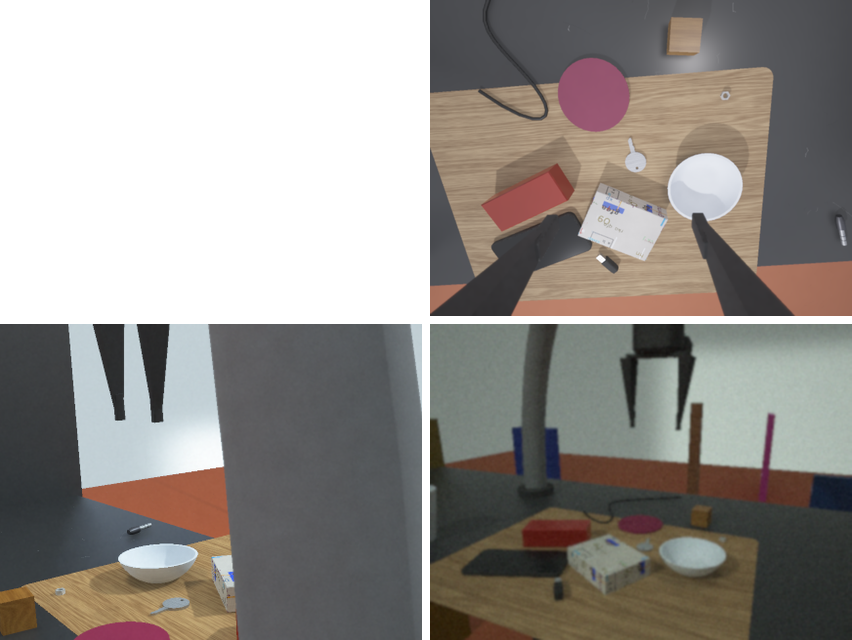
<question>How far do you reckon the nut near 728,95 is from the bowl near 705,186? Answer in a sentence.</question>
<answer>Measured in 3D, the distance from the nut near 728,95 to the bowl near 705,186 is 12.1 centimetres.</answer>
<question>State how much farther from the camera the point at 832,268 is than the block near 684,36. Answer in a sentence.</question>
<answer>Behind the block near 684,36, at a greater camera distance, sits the point at 832,268, by 101.2 centimetres.</answer>
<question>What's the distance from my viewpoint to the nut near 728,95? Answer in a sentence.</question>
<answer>Looking through the camera, the nut near 728,95 is about 29.4 centimetres away.</answer>
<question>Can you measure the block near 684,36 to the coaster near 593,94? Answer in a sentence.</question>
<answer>From the block near 684,36 to the coaster near 593,94 it is 12.2 centimetres.</answer>
